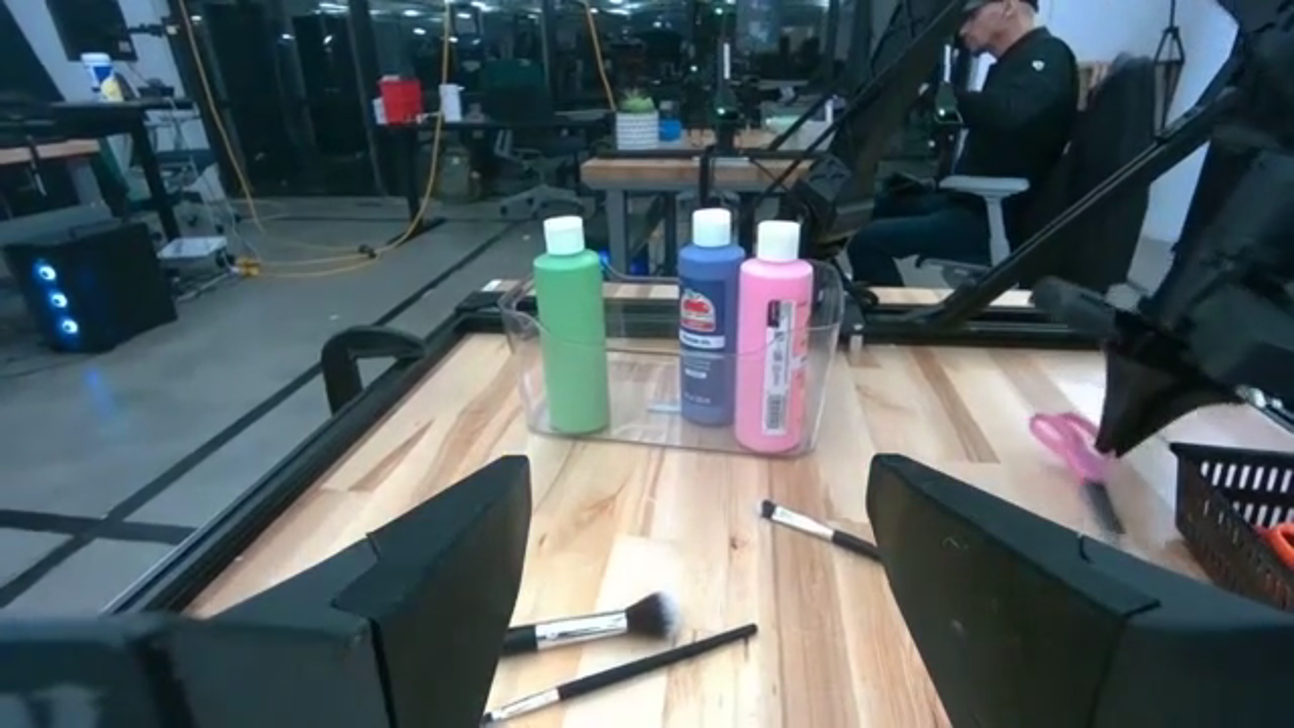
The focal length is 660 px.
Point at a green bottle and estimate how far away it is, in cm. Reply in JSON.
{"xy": [569, 265], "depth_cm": 45.9}
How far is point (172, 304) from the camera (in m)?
3.184
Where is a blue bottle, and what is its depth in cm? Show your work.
Pixel: (712, 259)
Edge pixels: (700, 422), (714, 208)
Apparent size = sqrt((714 - 700)^2 + (422 - 208)^2) = 214 px
Real size: about 15.5 cm
Depth = focal length * real size / apparent size = 660 * 15.5 / 214 = 47.8 cm
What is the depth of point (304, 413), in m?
2.273
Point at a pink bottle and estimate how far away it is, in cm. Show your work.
Pixel: (775, 290)
Edge pixels: (738, 335), (807, 338)
Apparent size = sqrt((807 - 738)^2 + (338 - 335)^2) = 69 px
Real size: about 4.6 cm
Depth = focal length * real size / apparent size = 660 * 4.6 / 69 = 44.0 cm
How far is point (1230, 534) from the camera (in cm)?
34.1
